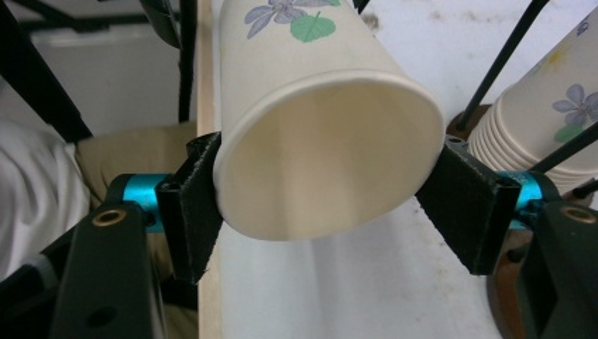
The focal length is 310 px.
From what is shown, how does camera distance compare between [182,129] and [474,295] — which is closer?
[474,295]

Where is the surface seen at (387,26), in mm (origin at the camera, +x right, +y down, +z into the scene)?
(94, -151, 323)

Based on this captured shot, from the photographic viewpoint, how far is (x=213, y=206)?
86 millimetres

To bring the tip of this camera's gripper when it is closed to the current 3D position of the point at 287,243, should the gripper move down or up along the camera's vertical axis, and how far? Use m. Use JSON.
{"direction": "down", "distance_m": 0.045}

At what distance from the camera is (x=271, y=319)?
0.620 feet

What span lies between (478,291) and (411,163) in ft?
0.510

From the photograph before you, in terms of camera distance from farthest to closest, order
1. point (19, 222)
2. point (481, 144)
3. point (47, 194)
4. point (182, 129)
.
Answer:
point (182, 129) > point (47, 194) > point (19, 222) > point (481, 144)

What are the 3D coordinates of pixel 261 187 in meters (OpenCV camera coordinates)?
(-0.011, 0.005, 0.088)

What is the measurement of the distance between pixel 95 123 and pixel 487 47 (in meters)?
1.199

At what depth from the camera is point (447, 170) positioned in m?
0.090

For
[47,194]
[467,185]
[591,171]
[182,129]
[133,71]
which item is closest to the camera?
[467,185]

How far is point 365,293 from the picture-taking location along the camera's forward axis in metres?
0.196

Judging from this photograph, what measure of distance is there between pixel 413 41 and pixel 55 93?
1.535 feet

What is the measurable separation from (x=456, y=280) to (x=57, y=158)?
0.384m

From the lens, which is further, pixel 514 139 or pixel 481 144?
pixel 481 144

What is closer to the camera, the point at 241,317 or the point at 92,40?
the point at 241,317

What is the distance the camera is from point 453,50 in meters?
0.305

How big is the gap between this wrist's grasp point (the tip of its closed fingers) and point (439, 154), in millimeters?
41

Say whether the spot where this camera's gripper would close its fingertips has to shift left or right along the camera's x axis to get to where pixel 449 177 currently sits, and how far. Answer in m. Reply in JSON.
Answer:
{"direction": "right", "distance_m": 0.035}

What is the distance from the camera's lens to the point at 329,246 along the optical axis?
0.691ft

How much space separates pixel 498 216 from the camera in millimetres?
74

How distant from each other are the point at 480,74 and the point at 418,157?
0.843 ft

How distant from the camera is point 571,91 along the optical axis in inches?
5.82

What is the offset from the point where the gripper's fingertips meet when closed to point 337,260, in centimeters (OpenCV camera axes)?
(1.7, 5.5, 9.3)

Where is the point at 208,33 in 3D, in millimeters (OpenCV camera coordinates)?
(-96, -144, 324)

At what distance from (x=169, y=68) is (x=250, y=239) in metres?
1.190

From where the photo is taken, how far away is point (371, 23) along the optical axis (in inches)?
12.86
